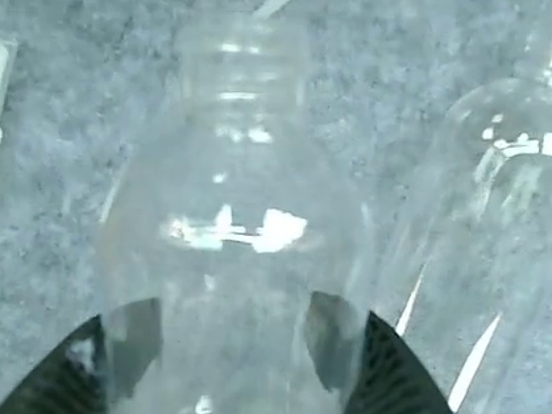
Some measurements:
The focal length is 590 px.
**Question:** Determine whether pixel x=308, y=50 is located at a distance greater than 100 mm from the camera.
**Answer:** yes

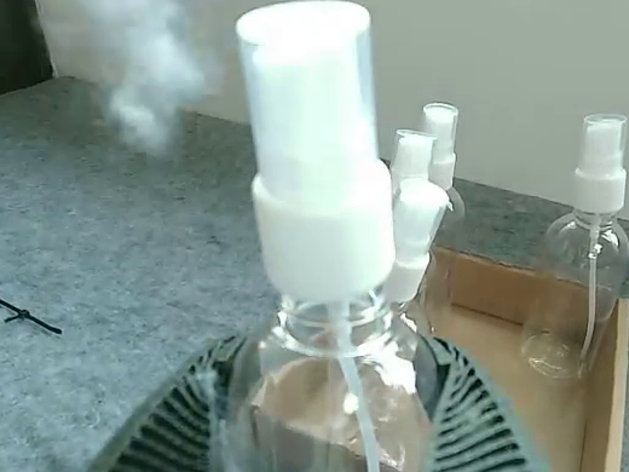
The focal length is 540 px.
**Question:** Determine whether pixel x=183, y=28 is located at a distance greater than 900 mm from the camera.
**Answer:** no

